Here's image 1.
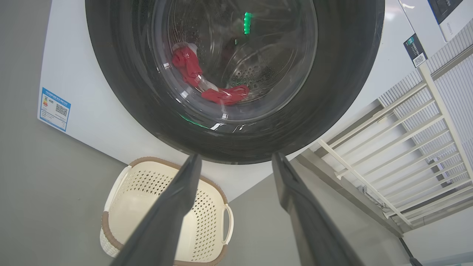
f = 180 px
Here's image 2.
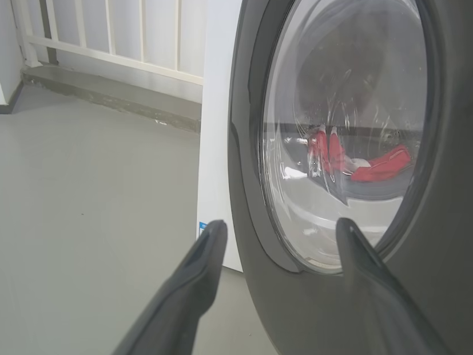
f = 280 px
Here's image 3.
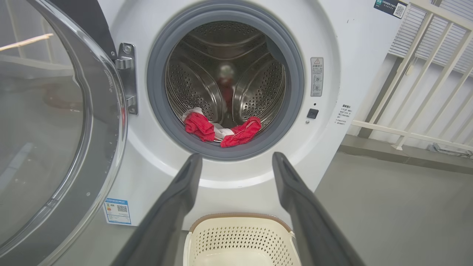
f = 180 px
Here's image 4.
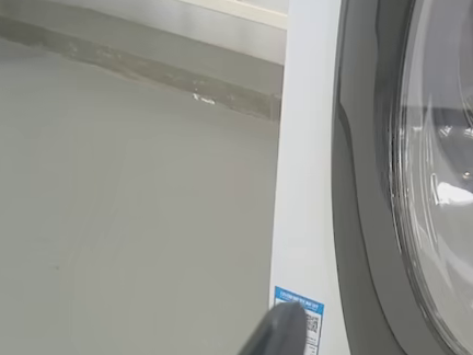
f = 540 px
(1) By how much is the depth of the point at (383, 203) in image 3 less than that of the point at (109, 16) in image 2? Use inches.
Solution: 19.6 inches
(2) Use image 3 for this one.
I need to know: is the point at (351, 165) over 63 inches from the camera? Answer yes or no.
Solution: No
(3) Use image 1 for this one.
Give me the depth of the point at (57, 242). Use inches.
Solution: 13.6 inches
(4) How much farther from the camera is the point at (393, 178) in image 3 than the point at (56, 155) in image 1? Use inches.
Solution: 23.6 inches
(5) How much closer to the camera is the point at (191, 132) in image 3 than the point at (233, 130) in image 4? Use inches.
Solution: 35.5 inches
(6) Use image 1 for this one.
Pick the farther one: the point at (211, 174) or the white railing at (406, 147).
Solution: The white railing at (406, 147)
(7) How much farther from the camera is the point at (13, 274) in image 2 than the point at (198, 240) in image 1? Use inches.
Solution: 6.5 inches
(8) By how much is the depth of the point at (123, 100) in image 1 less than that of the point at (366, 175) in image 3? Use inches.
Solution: 26.9 inches
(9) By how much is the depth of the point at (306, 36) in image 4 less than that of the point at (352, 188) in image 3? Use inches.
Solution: 17.1 inches
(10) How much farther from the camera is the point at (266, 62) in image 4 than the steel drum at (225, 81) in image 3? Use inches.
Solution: 34.5 inches
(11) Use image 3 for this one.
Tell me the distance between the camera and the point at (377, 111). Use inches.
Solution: 45.7 inches
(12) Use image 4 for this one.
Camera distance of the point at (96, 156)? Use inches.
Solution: 49.9 inches
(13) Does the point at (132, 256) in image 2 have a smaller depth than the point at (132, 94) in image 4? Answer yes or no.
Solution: Yes
